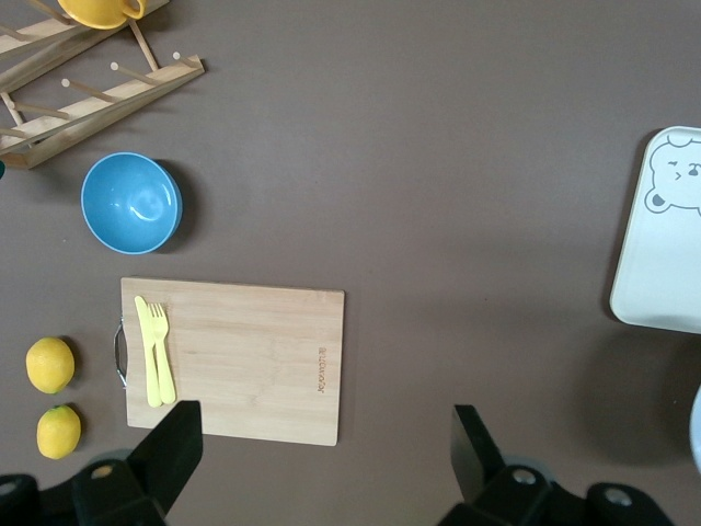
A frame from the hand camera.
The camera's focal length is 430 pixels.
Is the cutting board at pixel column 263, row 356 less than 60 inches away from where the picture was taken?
Yes.

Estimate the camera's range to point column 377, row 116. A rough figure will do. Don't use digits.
Twenty-three inches.

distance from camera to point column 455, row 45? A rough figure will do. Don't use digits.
Twenty-two inches.

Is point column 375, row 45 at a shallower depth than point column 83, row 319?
Yes.

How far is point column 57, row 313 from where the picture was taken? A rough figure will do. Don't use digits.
Twenty-six inches.

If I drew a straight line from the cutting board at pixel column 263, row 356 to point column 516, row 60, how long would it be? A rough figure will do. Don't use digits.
Twenty-one inches.

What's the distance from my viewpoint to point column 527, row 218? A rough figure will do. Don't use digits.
Twenty-three inches.

